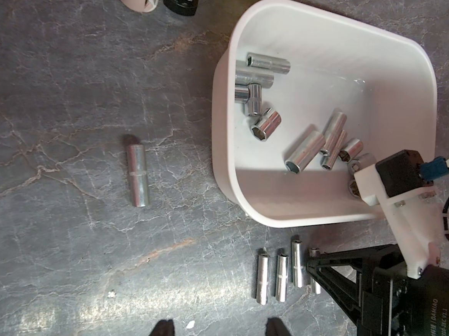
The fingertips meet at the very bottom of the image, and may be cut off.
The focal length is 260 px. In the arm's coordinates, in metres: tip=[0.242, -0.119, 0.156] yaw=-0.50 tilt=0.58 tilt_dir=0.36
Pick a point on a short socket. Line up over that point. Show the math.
Short socket: at (268, 122)
Spot straight below the gripper: (152, 239)
Gap right in the image ≈ 0.108 m
Gap up in the image ≈ 0.101 m
Image right, in the arm's axes = (cos(yaw), sin(yaw)) = (cos(-0.50), sin(-0.50)) = (0.878, -0.479)
Image up, in the arm's axes = (-sin(yaw), cos(yaw)) = (0.479, 0.878)
Move = gap right × image right + gap up × image up = 0.108 × (0.878, -0.479) + 0.101 × (0.479, 0.878) = (0.143, 0.037) m
Target = tip + move = (0.242, -0.119) + (0.143, 0.037) = (0.385, -0.082) m
Distance to move = √(0.143² + 0.037²) = 0.148 m
Lined up to begin with (within 0.02 m)? 0.148 ≥ 0.02, so no
